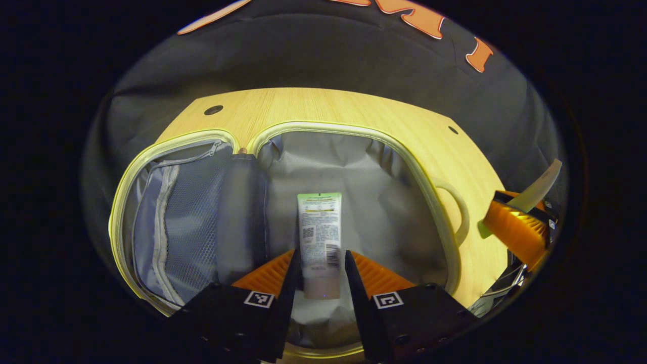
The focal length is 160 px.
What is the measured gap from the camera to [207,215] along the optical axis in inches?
5.64

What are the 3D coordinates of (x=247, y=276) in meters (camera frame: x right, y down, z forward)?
(-0.053, 0.072, 0.088)

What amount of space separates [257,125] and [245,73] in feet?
0.804

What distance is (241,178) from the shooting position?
14.4 cm

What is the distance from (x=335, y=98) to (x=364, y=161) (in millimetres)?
289

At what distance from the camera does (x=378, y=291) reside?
0.074 m

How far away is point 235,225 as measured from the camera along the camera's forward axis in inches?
4.62

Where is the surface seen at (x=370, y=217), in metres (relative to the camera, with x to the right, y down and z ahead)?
(0.064, 0.049, 0.209)

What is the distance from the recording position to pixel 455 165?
337 millimetres

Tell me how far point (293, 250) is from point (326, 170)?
14.9 centimetres

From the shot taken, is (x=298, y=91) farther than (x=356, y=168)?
Yes

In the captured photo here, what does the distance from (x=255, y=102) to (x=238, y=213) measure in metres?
0.383

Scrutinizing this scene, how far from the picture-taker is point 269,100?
368mm

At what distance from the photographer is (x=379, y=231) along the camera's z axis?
197mm

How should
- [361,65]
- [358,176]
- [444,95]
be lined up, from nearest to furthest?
[358,176] < [361,65] < [444,95]

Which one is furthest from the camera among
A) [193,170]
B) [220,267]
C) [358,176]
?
[358,176]

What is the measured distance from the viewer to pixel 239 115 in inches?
12.64

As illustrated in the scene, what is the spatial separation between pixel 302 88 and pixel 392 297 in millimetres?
564

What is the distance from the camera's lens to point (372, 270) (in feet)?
0.340

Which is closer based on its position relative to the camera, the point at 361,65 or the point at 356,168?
the point at 356,168

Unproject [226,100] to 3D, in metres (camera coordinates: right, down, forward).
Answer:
(-0.288, -0.286, 0.355)

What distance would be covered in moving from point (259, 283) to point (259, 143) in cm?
17.3

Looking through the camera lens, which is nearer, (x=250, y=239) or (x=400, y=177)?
(x=250, y=239)
